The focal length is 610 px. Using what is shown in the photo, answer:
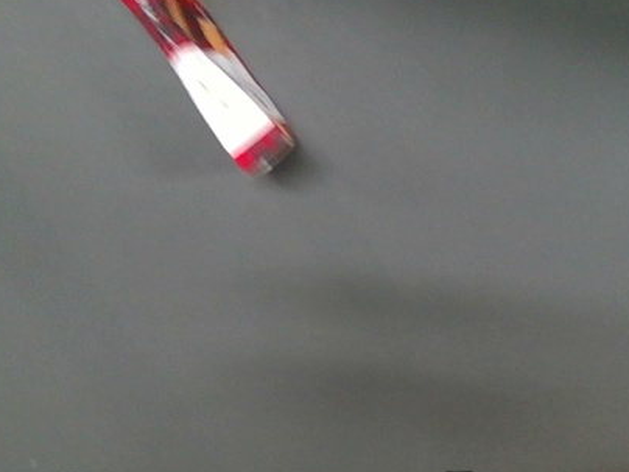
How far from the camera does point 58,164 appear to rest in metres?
0.536

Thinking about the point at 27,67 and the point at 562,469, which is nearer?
the point at 27,67

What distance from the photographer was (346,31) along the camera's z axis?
1.703 ft

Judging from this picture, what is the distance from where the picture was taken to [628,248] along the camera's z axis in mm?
548

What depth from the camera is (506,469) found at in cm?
58.4

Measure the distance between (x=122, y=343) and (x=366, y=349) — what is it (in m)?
0.231

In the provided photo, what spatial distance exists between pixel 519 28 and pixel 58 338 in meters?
0.495

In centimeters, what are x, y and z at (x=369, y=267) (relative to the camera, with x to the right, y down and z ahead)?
(5.0, 2.9, 55.1)

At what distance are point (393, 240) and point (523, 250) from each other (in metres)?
0.119

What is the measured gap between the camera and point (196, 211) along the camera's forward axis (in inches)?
21.37

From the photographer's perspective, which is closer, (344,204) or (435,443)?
(344,204)

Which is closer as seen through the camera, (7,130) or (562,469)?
(7,130)

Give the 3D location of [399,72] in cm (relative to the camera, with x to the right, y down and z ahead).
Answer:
(7.2, -13.7, 52.4)

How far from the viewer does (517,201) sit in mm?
542

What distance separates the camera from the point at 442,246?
54.8 centimetres

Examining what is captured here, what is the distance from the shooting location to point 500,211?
543mm

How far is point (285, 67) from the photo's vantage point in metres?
0.524

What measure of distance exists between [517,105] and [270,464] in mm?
406

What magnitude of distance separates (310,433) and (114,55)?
38.8 cm

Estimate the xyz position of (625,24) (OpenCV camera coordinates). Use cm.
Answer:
(25.9, -17.5, 51.9)

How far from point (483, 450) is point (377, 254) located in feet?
0.740
